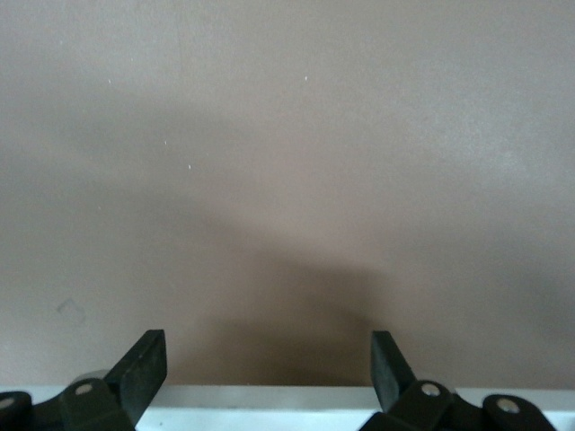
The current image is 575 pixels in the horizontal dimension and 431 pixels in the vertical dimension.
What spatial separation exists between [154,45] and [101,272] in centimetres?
19.0

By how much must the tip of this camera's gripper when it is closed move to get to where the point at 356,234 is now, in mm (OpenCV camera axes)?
(62, -50, 111)

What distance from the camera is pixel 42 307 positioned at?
31.1 centimetres

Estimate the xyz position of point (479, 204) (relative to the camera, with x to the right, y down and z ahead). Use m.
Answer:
(0.144, -0.011, 0.263)

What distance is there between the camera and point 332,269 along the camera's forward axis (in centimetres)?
28.4

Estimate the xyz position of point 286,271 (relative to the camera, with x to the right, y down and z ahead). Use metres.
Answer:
(-0.003, 0.043, 0.287)

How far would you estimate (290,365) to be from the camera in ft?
1.017

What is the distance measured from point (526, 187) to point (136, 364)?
0.913 ft

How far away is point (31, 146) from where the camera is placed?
27.4cm

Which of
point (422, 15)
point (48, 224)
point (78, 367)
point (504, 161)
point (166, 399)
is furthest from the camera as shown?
point (78, 367)

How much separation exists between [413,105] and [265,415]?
21.8 cm

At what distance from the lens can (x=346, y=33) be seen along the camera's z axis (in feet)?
0.786

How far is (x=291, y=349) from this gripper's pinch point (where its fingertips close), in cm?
15.1

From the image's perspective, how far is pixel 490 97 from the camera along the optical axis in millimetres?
244

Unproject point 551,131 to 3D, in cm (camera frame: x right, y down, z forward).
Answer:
(18.7, -6.3, 24.7)

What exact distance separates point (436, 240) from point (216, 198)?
176 millimetres

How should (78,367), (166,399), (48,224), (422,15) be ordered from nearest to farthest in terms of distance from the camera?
1. (166,399)
2. (422,15)
3. (48,224)
4. (78,367)

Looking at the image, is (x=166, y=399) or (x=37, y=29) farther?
(x=37, y=29)

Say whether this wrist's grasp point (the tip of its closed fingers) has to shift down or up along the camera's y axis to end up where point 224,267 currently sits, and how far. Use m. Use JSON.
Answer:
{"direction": "up", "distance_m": 0.022}

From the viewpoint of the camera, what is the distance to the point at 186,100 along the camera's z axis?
0.258m

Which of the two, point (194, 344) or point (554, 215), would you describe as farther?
point (194, 344)

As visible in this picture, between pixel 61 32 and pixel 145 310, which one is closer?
pixel 61 32

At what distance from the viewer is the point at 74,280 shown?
302mm

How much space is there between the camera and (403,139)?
0.255 meters

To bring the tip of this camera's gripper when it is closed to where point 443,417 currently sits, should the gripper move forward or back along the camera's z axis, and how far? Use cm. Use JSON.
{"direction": "back", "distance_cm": 7.0}

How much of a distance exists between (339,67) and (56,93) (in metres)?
0.214

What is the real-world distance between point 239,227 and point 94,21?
18.2 cm
